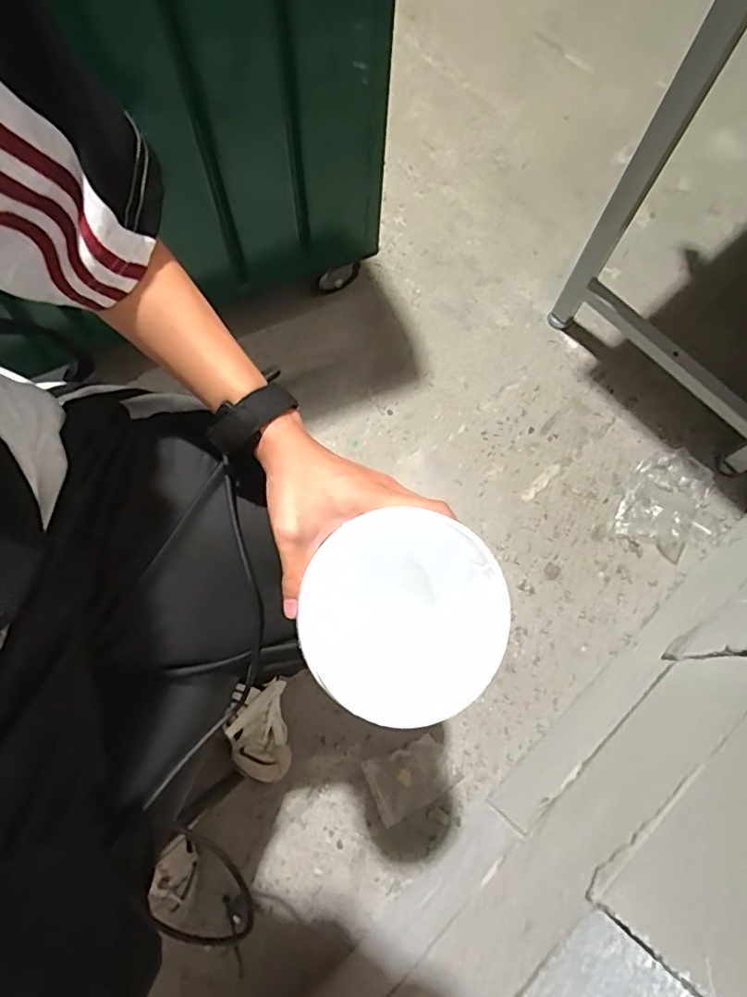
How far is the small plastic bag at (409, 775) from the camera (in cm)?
84.9
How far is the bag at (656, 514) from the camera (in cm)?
97.7
